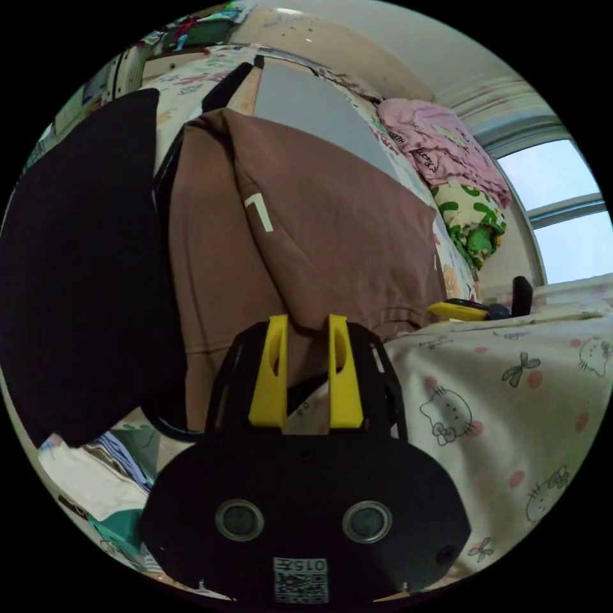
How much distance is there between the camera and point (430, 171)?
0.799m

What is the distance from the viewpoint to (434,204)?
871mm

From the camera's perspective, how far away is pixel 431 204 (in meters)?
0.815

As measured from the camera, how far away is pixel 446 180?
79.2 centimetres

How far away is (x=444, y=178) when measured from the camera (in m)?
0.794
